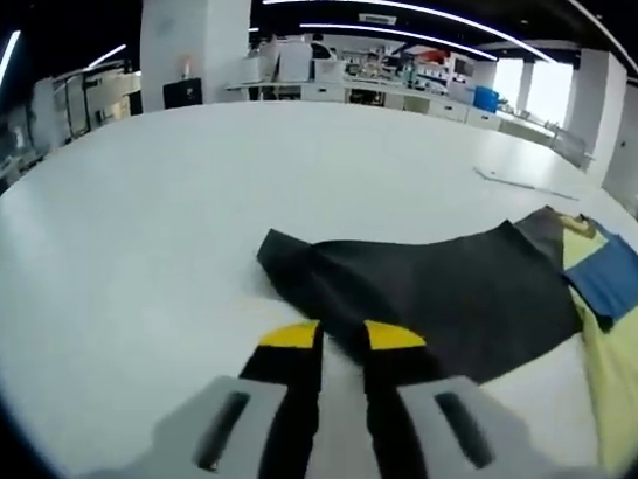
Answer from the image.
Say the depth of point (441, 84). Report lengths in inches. About 173.5in
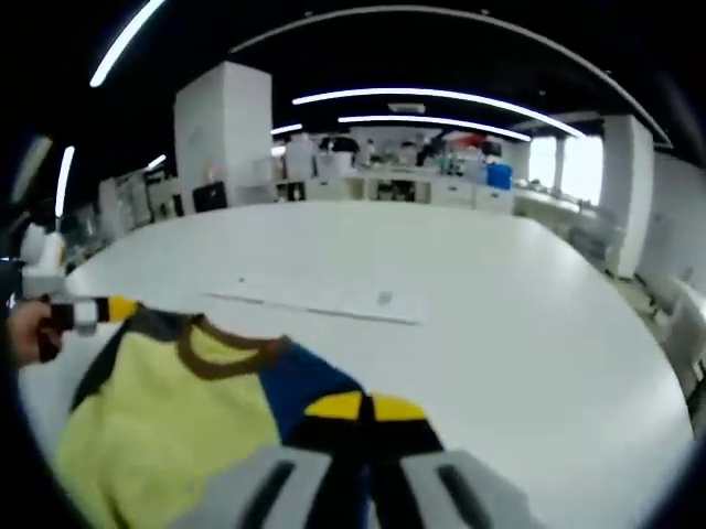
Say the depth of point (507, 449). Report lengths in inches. About 4.0in
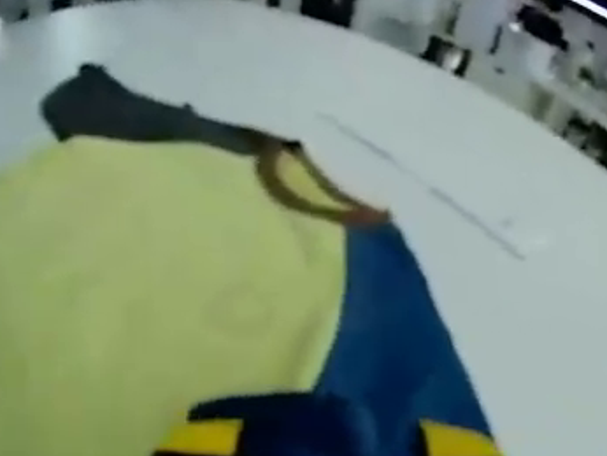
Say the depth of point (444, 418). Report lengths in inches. About 6.5in
